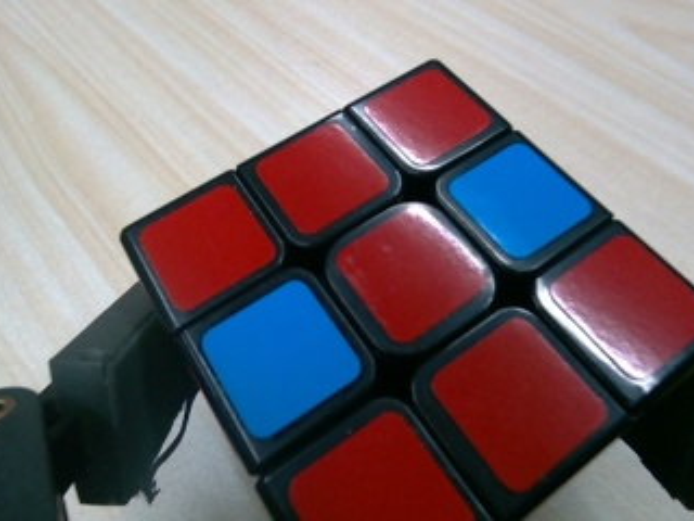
Depth comparison of the spot at pixel (237, 383) and the spot at pixel (465, 74): the farther is the spot at pixel (465, 74).
Measured from the camera, the closer of the spot at pixel (85, 439) and the spot at pixel (87, 187) is the spot at pixel (85, 439).
From the camera's viewpoint, the closer of the spot at pixel (178, 229) and the spot at pixel (643, 200) is the spot at pixel (178, 229).
